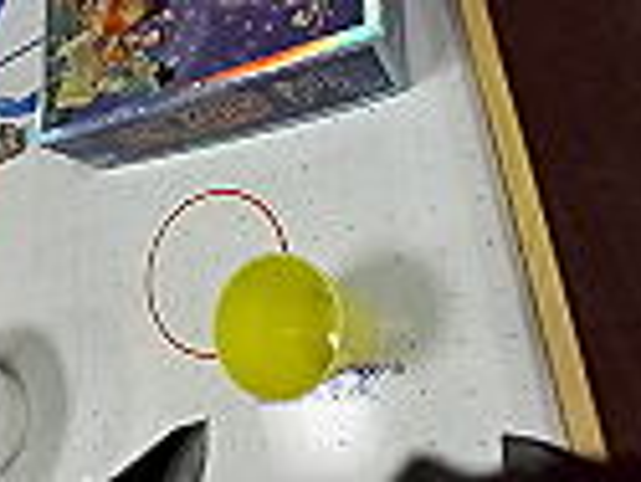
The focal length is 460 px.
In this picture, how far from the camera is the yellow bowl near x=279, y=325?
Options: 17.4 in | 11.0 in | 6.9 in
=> 11.0 in
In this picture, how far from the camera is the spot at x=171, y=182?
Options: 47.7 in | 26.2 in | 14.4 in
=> 14.4 in
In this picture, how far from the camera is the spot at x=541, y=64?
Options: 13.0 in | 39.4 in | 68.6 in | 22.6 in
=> 39.4 in
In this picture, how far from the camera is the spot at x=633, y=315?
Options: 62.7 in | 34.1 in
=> 34.1 in
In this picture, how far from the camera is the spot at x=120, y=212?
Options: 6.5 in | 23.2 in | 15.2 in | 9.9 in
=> 15.2 in
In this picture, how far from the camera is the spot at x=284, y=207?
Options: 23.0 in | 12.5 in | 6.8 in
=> 12.5 in
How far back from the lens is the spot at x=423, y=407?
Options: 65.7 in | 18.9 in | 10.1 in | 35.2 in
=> 10.1 in
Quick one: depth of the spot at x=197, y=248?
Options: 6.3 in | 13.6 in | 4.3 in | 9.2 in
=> 13.6 in
